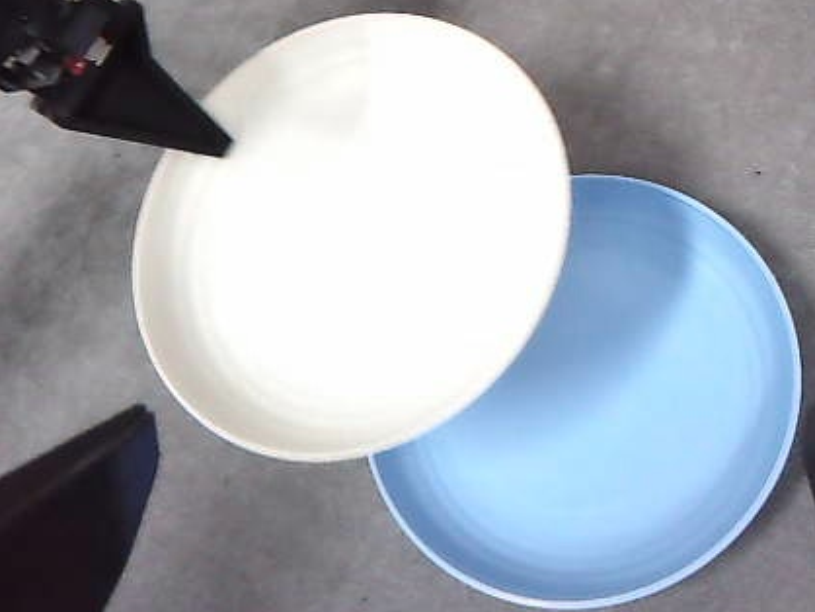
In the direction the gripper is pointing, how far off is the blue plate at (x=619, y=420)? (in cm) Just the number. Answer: 23.6
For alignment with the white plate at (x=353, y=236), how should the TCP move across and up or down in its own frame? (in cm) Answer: 5.8 to the left, then 8.1 down
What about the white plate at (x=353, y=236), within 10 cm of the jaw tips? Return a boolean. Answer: false
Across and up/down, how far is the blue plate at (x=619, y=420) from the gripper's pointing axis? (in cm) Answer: 6.3 to the right, then 15.7 down
